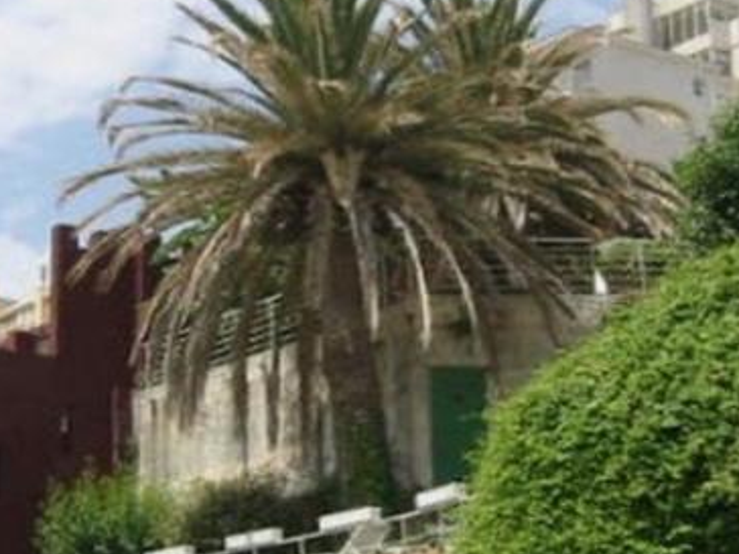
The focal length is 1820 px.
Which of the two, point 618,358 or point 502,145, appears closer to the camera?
point 618,358

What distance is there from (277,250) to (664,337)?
29.7 feet

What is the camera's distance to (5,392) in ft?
107

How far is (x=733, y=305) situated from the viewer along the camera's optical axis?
16.3m

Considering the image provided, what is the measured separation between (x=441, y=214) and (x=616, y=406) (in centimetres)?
818

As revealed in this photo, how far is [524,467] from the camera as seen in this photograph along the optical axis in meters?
16.1

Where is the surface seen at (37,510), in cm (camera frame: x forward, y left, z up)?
(3237, 598, -420)

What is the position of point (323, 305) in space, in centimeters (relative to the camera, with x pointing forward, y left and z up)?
(2366, 60, -37)

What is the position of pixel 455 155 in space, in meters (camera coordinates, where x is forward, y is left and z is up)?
(23.54, -1.11, 1.56)

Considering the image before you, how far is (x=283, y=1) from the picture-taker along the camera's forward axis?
81.2 feet

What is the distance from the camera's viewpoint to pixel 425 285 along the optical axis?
74.8 ft

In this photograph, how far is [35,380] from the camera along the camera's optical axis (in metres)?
32.9

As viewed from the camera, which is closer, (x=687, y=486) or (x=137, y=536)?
(x=687, y=486)

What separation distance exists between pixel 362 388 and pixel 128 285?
36.9 ft

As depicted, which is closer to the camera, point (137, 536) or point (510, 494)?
point (510, 494)

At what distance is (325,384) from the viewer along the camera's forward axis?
24731 mm

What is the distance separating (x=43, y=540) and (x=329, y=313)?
7919mm

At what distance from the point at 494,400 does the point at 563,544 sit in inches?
337

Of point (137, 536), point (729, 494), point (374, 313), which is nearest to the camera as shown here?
point (729, 494)

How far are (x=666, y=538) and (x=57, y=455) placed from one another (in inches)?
758

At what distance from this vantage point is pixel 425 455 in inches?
1006

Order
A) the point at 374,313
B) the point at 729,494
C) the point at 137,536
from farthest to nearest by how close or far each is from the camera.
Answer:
the point at 137,536, the point at 374,313, the point at 729,494

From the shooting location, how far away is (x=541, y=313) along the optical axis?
2470cm
